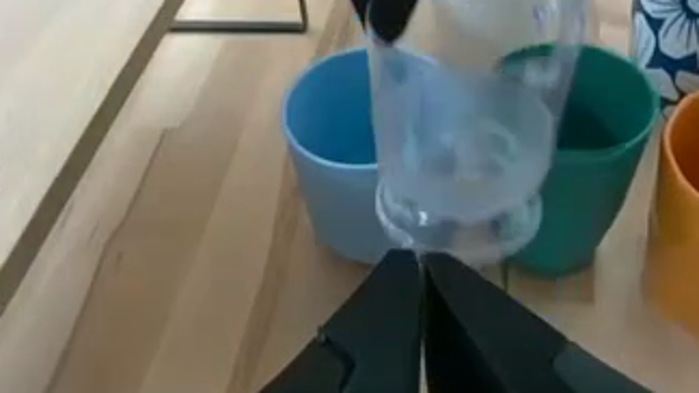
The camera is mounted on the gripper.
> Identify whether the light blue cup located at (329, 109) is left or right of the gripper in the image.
left
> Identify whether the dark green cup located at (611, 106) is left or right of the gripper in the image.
right
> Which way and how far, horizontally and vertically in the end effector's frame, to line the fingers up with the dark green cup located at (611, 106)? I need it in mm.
113 right, 37 down
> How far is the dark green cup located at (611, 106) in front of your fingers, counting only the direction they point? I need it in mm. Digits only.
230
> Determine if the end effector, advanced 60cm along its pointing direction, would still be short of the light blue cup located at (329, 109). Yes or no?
no
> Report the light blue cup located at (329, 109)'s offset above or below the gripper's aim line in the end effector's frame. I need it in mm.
52 down
